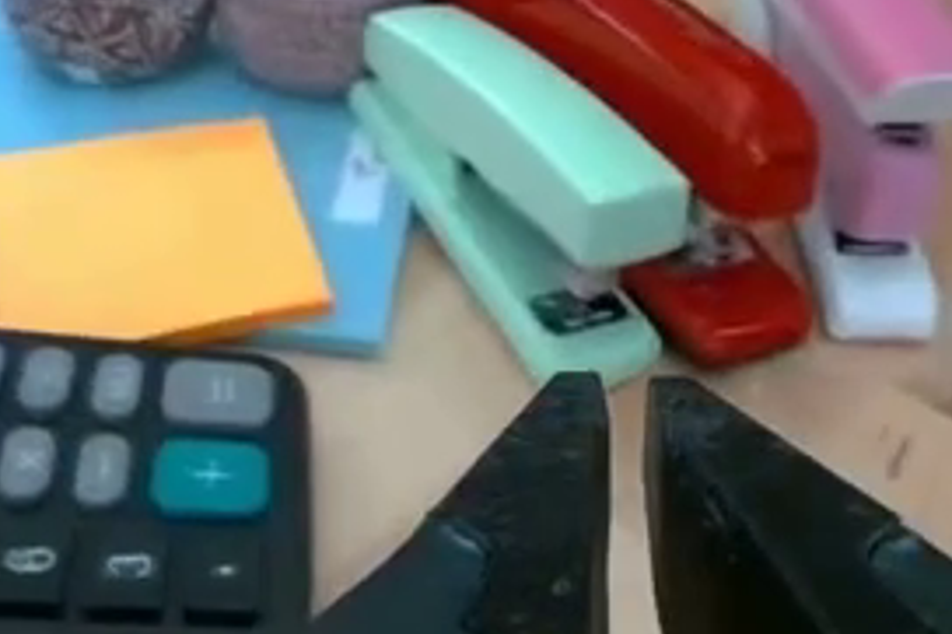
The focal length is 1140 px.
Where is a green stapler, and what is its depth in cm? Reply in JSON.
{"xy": [551, 197], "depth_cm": 25.0}
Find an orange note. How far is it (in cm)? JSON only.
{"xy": [145, 239], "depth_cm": 27.4}
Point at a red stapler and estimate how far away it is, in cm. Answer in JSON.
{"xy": [666, 64], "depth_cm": 27.1}
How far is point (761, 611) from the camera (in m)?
0.068
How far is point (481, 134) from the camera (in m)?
0.273
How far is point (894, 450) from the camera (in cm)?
26.5
